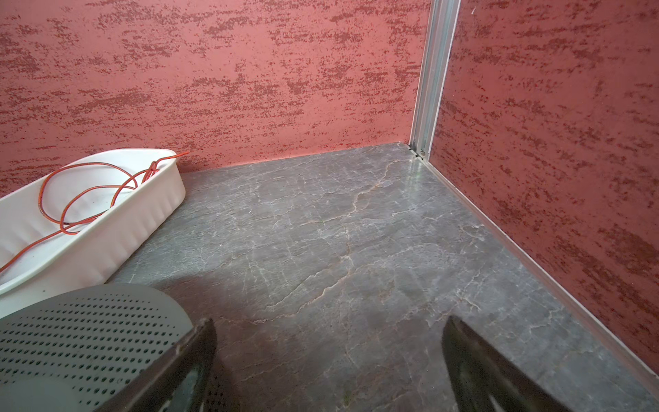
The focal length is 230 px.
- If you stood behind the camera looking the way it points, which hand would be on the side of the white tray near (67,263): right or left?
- Left.
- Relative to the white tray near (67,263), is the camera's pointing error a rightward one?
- Yes.
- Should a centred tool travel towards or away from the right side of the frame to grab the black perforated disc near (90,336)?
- Away from.
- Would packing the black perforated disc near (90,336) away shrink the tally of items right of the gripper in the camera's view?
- No.
